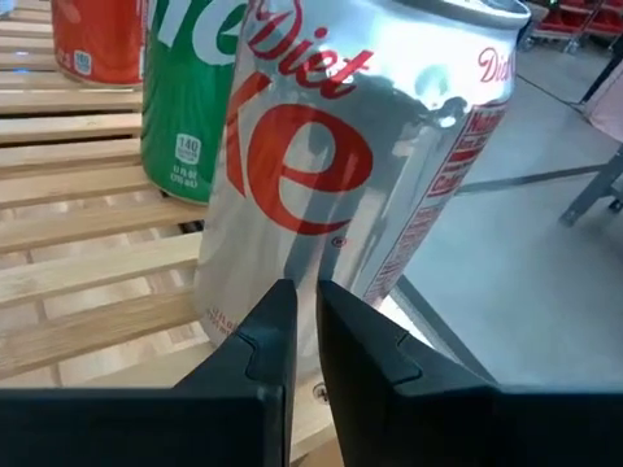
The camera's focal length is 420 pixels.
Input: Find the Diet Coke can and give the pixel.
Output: column 343, row 169
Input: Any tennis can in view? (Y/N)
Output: N.
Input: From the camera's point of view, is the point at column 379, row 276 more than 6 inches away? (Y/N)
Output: N.
